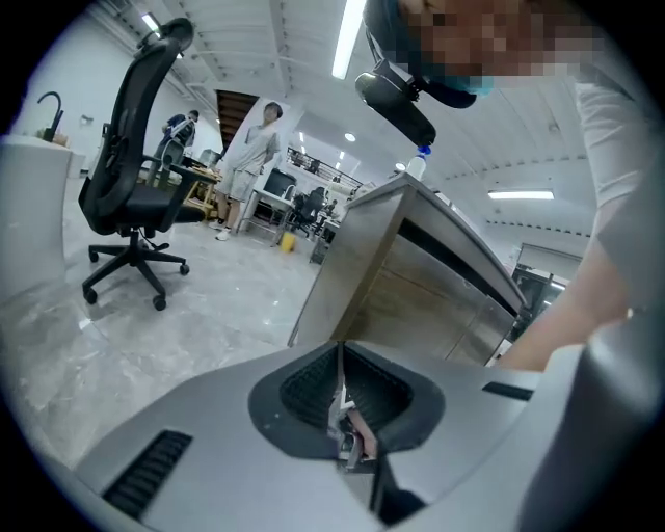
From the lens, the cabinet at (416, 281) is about 10.7 inches away.
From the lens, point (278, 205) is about 97.2 inches away.
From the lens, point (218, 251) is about 52.6 inches away.
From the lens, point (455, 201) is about 123.8 inches away.
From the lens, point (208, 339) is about 20.8 inches away.
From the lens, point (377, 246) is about 9.6 inches away.
